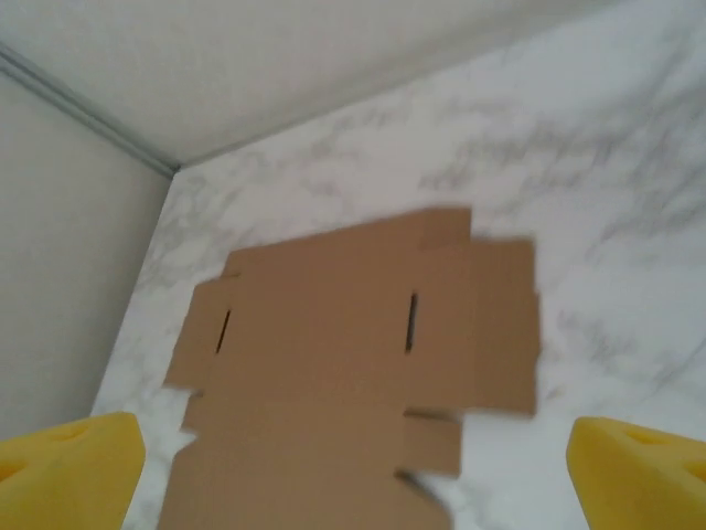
**Question:** Does the spot at pixel <260, 51> lie beyond 300 mm of the camera? (yes/no)
**Answer:** yes

**Question:** Which is nearest the camera out of the spot at pixel <152, 187> and the spot at pixel <325, 385>?
**Answer:** the spot at pixel <325, 385>

**Question:** Let me know the depth of the spot at pixel <575, 414>. I need it in mm.
**Answer:** 316 mm

**Question:** Range to the spot at pixel <479, 138>, in mm?
**Answer:** 467 mm

